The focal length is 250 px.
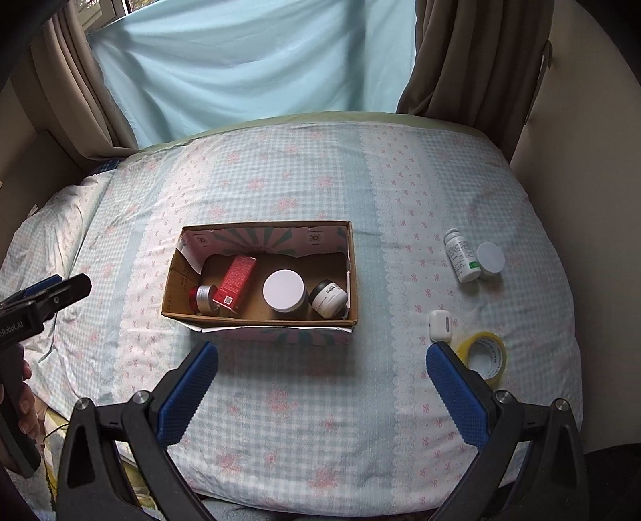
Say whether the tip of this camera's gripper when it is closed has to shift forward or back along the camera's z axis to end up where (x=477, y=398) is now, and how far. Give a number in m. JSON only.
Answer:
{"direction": "back", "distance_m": 0.065}

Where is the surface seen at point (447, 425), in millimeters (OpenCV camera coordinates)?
(213, 254, 314)

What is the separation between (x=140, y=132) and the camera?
0.836 metres

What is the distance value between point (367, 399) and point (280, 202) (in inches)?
17.10

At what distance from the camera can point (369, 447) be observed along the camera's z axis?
12.44 inches

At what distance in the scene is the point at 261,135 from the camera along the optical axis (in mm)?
644

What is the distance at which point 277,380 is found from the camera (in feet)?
1.241

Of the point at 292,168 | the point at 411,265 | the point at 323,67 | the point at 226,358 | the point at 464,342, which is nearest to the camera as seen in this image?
the point at 464,342

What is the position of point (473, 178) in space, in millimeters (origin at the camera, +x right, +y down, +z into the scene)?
(413, -259, 532)

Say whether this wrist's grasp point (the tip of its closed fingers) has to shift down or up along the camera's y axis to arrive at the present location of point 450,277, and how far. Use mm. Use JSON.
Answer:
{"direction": "up", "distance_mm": 32}

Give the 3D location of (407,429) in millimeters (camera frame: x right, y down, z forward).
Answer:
(140, 250, 323)

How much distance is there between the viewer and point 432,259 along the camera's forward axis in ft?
1.481

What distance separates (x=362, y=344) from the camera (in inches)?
15.70

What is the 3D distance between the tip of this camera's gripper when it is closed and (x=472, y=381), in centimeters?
7.9

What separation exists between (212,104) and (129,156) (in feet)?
1.416

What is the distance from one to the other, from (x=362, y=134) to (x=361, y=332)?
0.543 metres

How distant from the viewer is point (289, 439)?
0.331m

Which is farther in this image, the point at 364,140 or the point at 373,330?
the point at 364,140

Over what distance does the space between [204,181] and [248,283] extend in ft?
1.210

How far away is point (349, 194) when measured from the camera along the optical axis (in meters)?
0.527

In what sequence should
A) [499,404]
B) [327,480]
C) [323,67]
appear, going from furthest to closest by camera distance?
1. [323,67]
2. [327,480]
3. [499,404]

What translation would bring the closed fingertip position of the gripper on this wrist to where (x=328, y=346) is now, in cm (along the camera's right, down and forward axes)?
(1.3, 8.5, 27.2)

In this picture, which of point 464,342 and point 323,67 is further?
point 323,67

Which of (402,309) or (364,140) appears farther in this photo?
(364,140)

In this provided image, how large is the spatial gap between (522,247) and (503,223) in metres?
0.076

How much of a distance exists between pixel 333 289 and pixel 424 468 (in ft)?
1.145

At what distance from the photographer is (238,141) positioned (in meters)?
0.644
